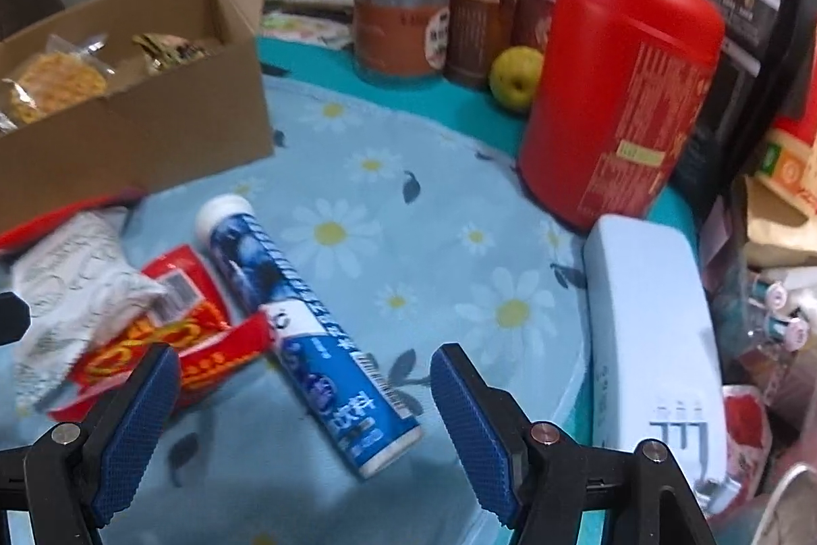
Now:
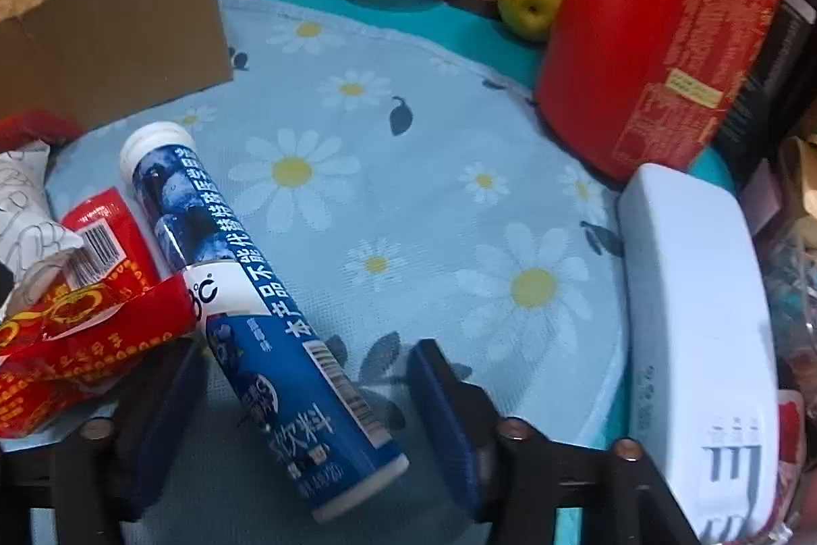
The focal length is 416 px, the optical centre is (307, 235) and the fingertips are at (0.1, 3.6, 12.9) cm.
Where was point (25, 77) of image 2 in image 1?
[102, 148]
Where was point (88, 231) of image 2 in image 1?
[168, 278]
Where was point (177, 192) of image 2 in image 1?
[250, 250]
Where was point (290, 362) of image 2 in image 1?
[343, 366]
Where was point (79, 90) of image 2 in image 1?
[146, 162]
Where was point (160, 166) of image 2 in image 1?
[234, 230]
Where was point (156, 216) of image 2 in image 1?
[234, 268]
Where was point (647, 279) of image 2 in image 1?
[603, 304]
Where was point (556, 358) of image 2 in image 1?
[530, 363]
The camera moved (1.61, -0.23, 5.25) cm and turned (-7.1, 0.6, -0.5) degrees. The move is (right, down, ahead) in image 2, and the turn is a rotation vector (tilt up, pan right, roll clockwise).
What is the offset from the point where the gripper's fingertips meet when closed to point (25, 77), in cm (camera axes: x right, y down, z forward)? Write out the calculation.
Match in image 1: (102, 148)
Lens distortion: too large to triangulate
Depth by eye ≈ 15.6 cm
Right of the camera ≈ -13.6 cm
Down from the camera ≈ -7.6 cm
Offset = (right, down, depth) − fingertips = (-13.6, -7.6, 15.6) − (0.1, 3.6, 12.9) = (-13.7, -11.2, 2.7) cm
If I closed now, would that point be between the fingertips? no
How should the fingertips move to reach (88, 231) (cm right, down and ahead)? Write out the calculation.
Match in image 1: (168, 278)
Lens distortion: too large to triangulate
Depth by eye ≈ 14.3 cm
Right of the camera ≈ -8.4 cm
Down from the camera ≈ -0.1 cm
Offset = (right, down, depth) − fingertips = (-8.4, -0.1, 14.3) − (0.1, 3.6, 12.9) = (-8.5, -3.7, 1.4) cm
If I closed now, would that point be between the fingertips? no
